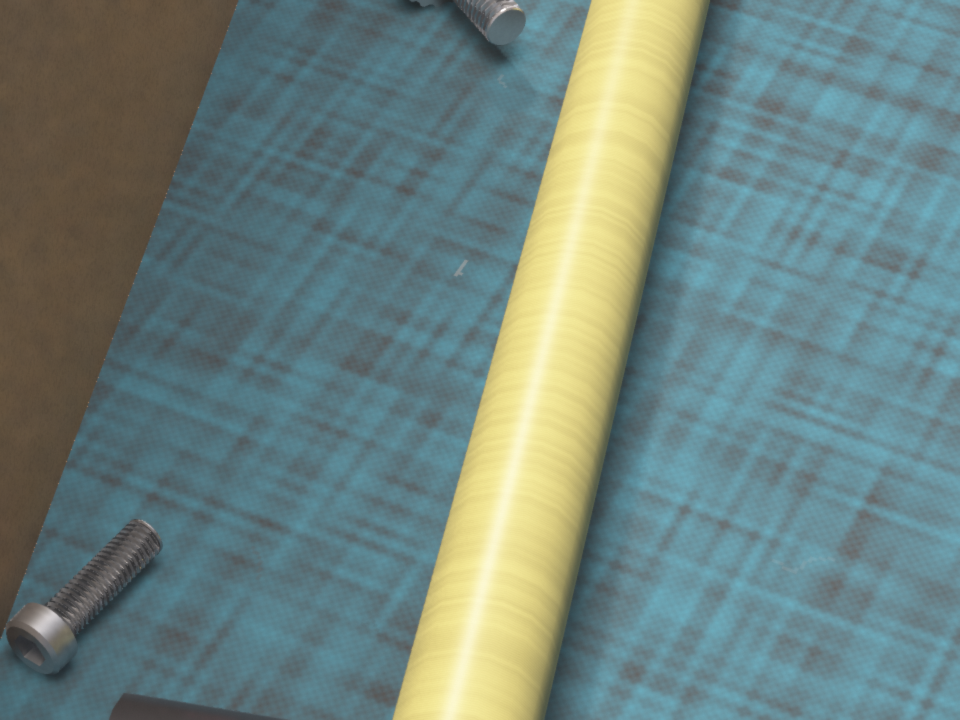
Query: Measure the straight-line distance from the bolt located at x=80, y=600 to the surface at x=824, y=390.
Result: 14.9 centimetres.
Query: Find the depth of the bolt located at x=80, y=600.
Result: 49.6 centimetres.
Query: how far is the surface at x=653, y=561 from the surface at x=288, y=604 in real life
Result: 6.7 centimetres.
